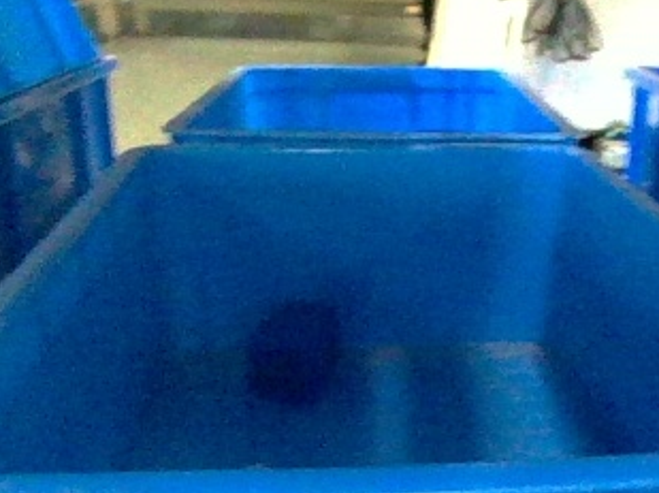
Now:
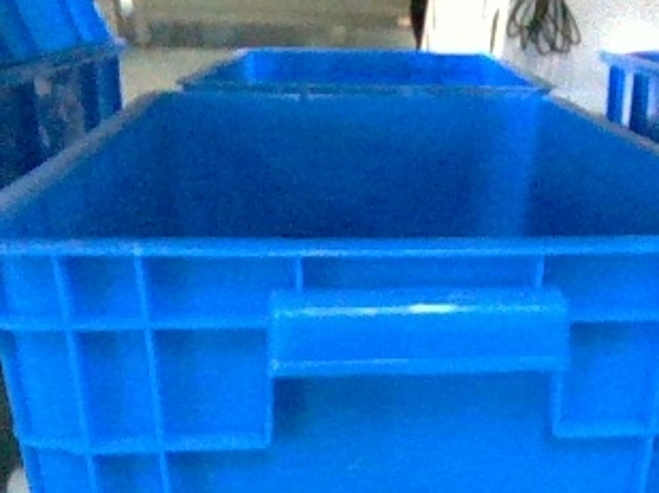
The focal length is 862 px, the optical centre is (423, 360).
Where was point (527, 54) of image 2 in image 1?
[544, 62]
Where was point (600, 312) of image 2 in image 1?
out of view
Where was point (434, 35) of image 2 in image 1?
[444, 36]
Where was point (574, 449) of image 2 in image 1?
out of view
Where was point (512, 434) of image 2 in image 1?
out of view
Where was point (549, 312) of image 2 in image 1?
out of view
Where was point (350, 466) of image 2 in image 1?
out of view
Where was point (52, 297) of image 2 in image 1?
out of view
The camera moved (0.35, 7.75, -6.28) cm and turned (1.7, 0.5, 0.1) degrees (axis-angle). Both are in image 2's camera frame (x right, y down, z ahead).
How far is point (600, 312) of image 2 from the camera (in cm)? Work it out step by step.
Match in image 1: out of view, so can't triangulate
Depth by eye ≈ 30.8 cm
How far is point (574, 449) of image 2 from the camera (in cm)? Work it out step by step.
Match in image 1: out of view, so can't triangulate
Depth by eye ≈ 34.0 cm
